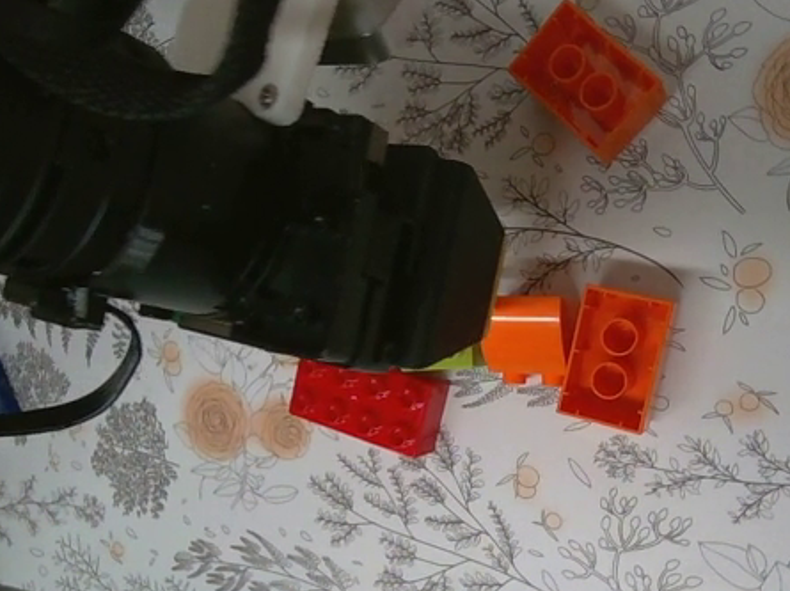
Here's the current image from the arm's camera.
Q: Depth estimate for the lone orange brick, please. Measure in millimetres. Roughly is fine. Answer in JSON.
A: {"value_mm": 243}
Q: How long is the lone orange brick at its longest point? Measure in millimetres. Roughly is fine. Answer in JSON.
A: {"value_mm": 51}
